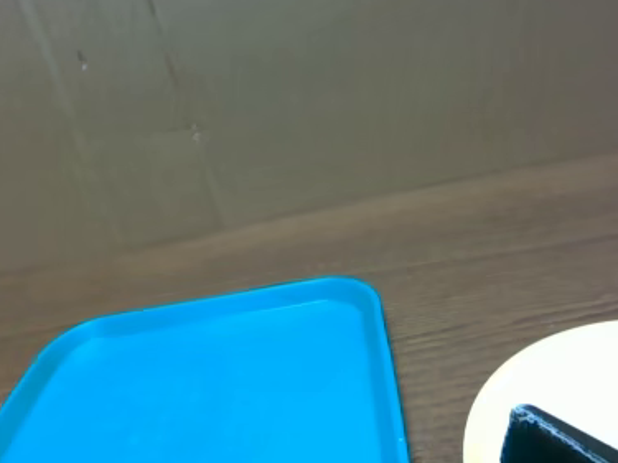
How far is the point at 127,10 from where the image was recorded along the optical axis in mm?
553

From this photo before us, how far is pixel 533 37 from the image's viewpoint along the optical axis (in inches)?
21.91

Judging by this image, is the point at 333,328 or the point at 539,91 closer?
the point at 333,328

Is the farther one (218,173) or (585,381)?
(218,173)

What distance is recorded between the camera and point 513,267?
44.8 cm

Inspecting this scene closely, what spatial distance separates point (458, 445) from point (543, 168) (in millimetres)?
380

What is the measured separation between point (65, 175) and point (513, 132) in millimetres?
519

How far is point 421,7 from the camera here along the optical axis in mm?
547

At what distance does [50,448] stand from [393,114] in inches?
17.96

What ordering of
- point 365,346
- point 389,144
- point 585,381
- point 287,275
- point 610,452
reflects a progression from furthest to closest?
1. point 389,144
2. point 287,275
3. point 365,346
4. point 585,381
5. point 610,452

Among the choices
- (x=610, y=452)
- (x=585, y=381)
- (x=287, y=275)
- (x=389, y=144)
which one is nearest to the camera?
(x=610, y=452)

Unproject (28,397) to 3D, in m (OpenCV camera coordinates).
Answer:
(-0.230, 0.137, 0.413)

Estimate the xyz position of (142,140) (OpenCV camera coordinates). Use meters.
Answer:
(-0.196, -0.107, 0.611)

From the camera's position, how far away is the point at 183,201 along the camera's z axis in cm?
64.2

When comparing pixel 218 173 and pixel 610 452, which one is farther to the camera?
pixel 218 173

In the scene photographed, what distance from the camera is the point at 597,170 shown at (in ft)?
1.86

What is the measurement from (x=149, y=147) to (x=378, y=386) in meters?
0.40

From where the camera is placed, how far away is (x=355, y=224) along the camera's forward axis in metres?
0.58

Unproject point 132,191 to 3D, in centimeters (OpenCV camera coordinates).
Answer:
(-21.8, -4.9, 63.9)

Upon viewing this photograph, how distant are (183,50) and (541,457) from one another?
0.56 meters

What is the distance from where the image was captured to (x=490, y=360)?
36.1 cm

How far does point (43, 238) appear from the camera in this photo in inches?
26.33

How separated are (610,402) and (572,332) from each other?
3.9 cm
